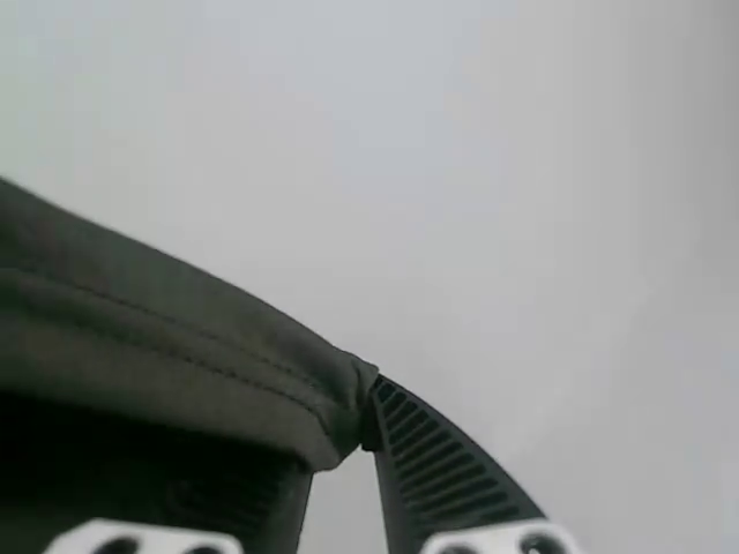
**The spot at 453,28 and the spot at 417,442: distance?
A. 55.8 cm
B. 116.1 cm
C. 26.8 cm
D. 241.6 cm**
C

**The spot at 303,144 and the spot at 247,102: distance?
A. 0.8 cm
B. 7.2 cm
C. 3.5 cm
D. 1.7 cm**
C

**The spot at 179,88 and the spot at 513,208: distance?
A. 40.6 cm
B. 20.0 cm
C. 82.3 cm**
B

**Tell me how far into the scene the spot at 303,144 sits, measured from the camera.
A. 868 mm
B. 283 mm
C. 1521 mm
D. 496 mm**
B

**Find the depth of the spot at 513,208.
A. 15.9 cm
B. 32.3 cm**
B

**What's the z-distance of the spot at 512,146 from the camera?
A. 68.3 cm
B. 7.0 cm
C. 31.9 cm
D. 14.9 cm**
C

